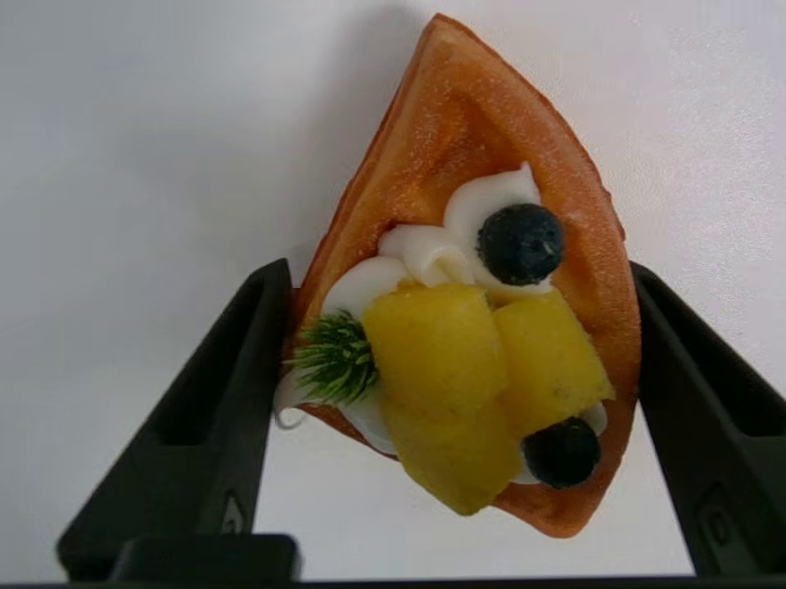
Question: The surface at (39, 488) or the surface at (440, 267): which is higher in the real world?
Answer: The surface at (440, 267).

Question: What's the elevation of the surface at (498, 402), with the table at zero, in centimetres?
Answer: 5.6 cm.

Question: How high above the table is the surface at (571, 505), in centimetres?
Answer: 3.8 cm.

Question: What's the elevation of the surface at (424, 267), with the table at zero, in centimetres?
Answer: 4.8 cm.

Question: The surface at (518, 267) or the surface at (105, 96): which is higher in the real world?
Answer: The surface at (518, 267).

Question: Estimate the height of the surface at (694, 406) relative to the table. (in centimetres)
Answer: 5.4 cm.

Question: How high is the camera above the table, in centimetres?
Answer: 12.6 cm.

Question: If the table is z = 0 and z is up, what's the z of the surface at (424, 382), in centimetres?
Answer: 5.8 cm.

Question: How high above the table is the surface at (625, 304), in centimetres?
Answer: 3.9 cm.

